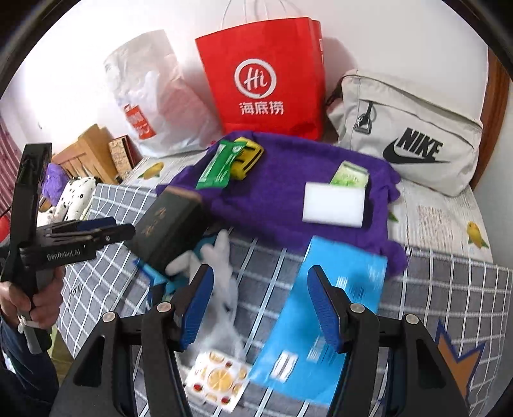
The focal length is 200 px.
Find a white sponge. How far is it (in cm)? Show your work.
Pixel: (333, 204)
Endpoints: (331, 224), (335, 185)
Apparent span = sqrt((335 - 331)**2 + (224 - 185)**2) = 39 px
Real span ~ 5.0 cm
Distance = focal length * real span / apparent span = 200 * 5.0 / 39 = 25.6 cm
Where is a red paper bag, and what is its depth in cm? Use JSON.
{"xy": [266, 80], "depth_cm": 30.0}
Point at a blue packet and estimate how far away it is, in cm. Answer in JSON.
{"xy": [297, 326], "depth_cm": 14.8}
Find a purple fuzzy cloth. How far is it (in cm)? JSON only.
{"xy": [282, 189], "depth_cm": 32.2}
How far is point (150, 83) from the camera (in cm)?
28.5
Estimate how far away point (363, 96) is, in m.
0.268
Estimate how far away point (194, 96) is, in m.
0.380
